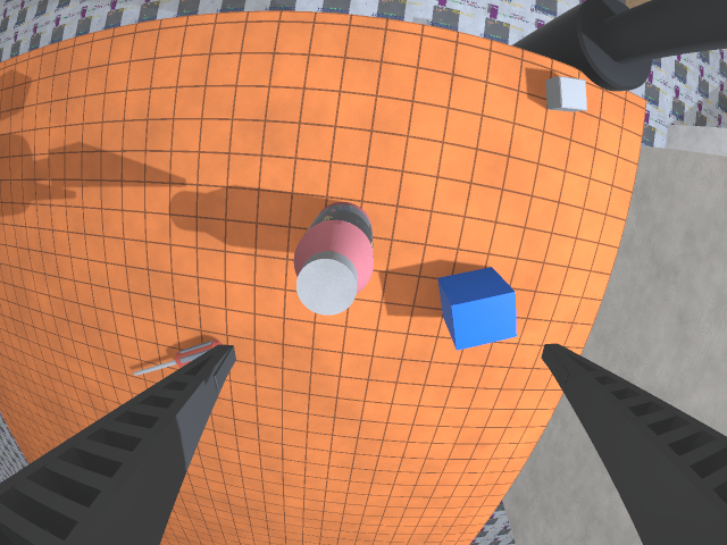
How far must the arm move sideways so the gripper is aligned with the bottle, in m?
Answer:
0.024 m left
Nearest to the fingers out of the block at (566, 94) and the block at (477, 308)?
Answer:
the block at (477, 308)
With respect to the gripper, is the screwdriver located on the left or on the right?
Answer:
left
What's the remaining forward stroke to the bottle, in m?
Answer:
0.075 m
